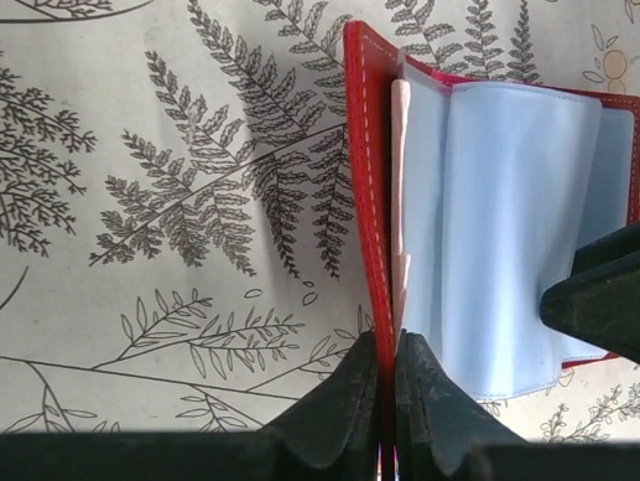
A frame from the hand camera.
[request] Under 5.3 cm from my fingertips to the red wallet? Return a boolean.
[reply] False
